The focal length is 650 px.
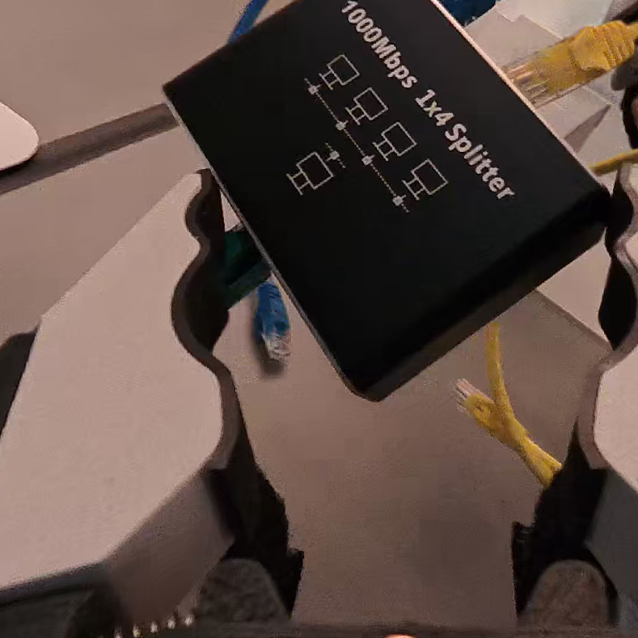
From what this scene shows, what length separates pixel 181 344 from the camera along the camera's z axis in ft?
0.301

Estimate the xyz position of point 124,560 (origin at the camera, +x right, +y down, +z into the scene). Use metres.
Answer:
(-0.018, 0.022, 0.070)

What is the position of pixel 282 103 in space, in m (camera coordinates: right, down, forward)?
(-0.007, -0.045, 0.132)

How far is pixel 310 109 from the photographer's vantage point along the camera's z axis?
13.1 centimetres

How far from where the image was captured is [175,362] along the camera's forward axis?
0.294ft

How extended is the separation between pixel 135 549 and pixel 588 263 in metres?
0.461

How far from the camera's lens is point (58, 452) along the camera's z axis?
0.265 feet

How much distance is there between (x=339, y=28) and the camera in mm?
133

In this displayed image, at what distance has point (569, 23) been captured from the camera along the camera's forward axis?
0.990 metres

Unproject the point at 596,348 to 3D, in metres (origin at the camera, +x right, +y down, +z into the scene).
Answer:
(0.185, 0.019, 0.414)

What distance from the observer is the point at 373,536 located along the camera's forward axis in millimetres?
287

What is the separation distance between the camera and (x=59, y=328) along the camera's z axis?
0.097 m

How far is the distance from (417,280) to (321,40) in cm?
5.7

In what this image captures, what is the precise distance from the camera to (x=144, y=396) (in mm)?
86
